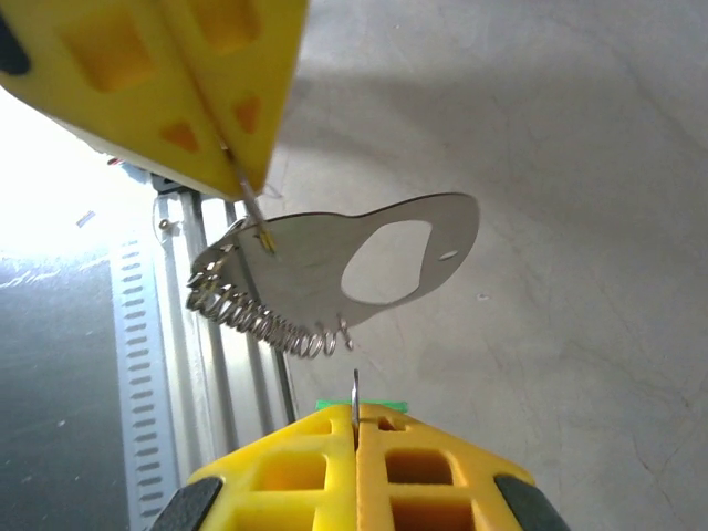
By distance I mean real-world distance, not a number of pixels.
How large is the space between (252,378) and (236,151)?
11.56 inches

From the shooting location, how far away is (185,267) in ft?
1.22

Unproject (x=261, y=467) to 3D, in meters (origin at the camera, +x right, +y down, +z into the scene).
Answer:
(-0.014, 0.032, 0.069)

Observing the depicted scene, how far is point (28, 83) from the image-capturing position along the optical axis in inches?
2.43

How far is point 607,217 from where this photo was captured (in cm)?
35.0

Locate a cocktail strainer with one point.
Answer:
[333,260]

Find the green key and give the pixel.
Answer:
(393, 405)

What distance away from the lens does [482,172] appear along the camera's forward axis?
37.0cm

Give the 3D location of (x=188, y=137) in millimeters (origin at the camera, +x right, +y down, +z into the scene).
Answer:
(-27, -22, 73)

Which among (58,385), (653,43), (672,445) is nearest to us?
(672,445)

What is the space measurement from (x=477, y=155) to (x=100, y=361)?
1.187 feet

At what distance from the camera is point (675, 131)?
36.4 centimetres

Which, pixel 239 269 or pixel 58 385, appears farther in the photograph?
pixel 58 385

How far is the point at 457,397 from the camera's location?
12.80 inches

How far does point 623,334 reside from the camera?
326 millimetres

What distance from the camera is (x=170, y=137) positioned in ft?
0.23

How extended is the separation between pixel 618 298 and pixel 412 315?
15.9cm

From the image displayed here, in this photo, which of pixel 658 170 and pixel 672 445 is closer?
pixel 672 445

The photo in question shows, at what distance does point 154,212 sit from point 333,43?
23.3 centimetres
